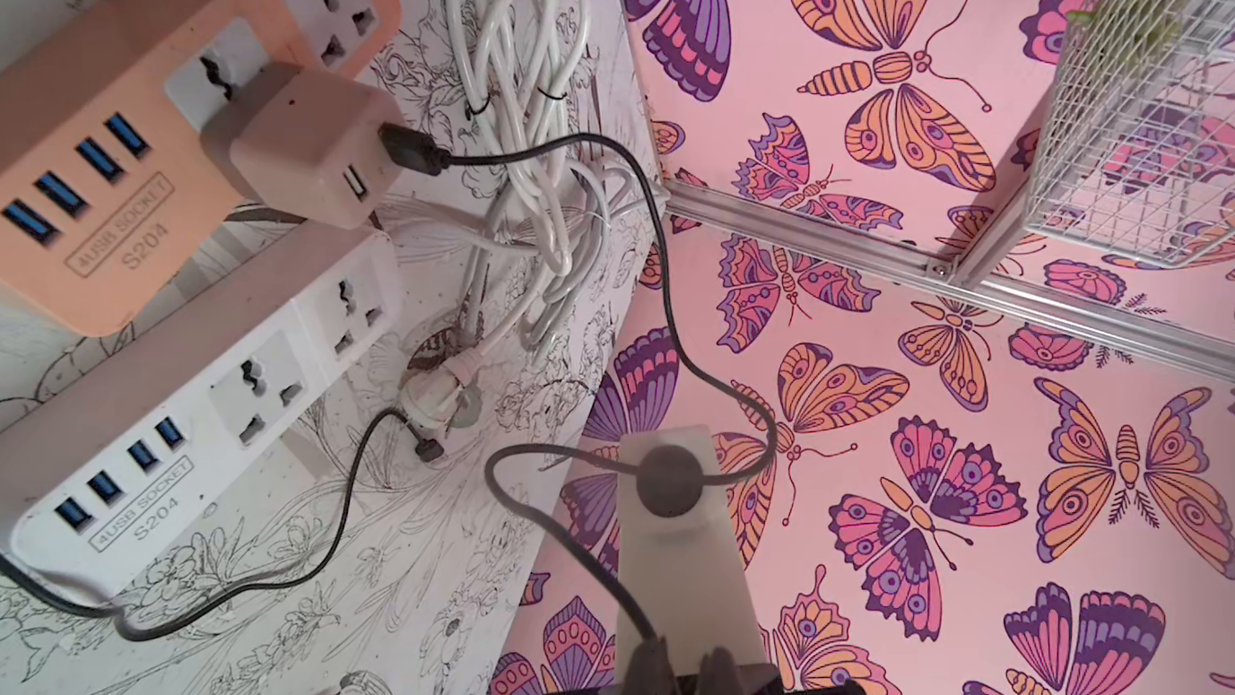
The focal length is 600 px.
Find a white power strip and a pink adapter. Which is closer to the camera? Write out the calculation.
White power strip: pixel (179, 417), depth: about 20.7 cm
Pink adapter: pixel (300, 147), depth: about 18.0 cm
Compare the depths: 18.0 < 20.7
Closer: pink adapter
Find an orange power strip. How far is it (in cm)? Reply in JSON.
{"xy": [87, 185], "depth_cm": 16.2}
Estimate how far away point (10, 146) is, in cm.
15.0
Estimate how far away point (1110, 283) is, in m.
0.709
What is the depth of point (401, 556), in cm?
42.7
